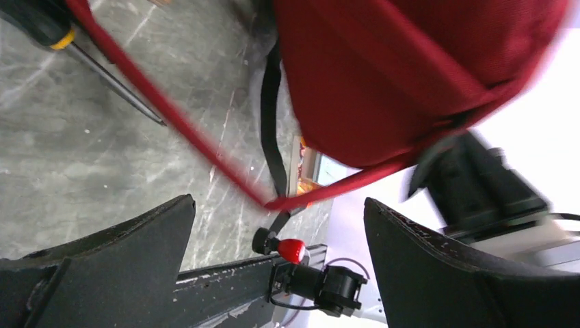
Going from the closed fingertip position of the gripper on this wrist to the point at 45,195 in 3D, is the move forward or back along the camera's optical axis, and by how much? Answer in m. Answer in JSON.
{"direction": "forward", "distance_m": 0.039}

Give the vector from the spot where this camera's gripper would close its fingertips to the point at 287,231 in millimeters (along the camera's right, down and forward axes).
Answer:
(3, 112, 433)

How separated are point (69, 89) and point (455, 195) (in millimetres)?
289

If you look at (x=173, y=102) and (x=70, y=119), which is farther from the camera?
(x=173, y=102)

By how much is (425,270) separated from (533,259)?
0.567 ft

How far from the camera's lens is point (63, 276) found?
63 millimetres

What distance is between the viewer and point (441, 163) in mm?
250

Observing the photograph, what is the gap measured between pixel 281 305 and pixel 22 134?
0.514 metres

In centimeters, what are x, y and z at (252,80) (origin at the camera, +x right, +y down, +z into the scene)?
(-4.8, -11.0, 38.1)

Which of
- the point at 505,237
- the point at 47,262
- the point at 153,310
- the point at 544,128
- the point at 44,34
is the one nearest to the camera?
the point at 47,262

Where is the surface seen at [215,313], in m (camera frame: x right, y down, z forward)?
(-0.098, 0.197, 0.389)

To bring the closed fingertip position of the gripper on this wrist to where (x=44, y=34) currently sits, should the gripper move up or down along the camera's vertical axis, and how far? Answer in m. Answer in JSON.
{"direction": "up", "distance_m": 0.090}

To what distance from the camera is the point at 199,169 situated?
31.9cm

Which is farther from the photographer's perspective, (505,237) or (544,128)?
(544,128)

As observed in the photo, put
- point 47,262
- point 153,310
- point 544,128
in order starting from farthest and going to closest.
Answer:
point 544,128
point 153,310
point 47,262

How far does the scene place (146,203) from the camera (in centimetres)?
26.3

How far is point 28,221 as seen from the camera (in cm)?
18.3

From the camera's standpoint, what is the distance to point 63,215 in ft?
0.658

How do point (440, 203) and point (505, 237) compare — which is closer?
point (505, 237)

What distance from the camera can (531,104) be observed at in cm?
76.5

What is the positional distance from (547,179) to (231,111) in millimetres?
808

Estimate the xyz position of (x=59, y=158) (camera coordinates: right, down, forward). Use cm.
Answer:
(-15.2, -0.5, 19.2)

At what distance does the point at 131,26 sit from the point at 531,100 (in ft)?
3.071

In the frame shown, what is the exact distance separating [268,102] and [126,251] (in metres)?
0.363

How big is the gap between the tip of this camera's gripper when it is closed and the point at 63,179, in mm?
154

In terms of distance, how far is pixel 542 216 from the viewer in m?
0.211

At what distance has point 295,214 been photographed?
572 mm
